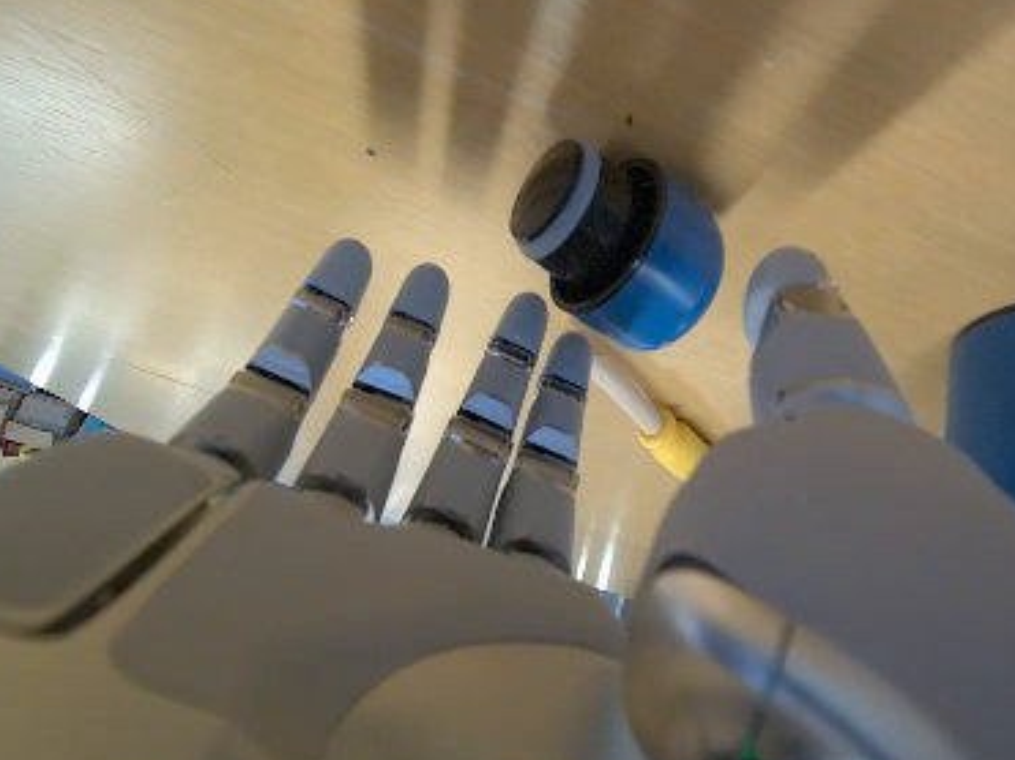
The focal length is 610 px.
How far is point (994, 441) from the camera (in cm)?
15.9
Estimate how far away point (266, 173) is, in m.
0.223
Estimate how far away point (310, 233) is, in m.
0.255
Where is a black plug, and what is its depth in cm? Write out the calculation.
Pixel: (614, 239)
Endpoints: (526, 183), (711, 300)
Size in pixels = sqrt((711 - 526)^2 + (300 - 183)^2) = 219 px
True size ≈ 5.3 cm
Distance from the camera = focal length * true size / size in pixels = 610 * 5.3 / 219 = 14.8 cm
